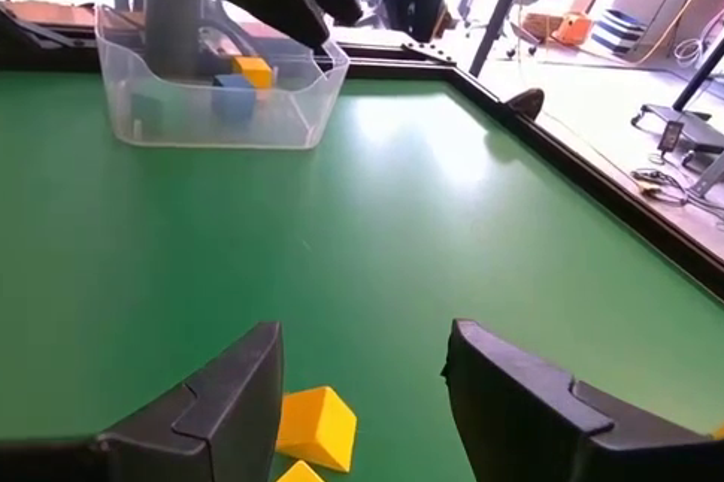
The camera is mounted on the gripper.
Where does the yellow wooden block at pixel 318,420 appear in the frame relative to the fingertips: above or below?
Below.

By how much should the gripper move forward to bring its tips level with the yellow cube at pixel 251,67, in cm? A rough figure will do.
Around 40 cm.

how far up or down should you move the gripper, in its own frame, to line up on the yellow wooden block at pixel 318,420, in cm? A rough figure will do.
Down 9 cm.

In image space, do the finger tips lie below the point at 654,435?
No.

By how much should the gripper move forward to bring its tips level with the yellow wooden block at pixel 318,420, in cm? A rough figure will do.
Around 8 cm.

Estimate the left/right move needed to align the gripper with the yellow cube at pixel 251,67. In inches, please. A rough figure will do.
Left 3 in.

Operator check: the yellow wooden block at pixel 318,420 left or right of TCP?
Left.

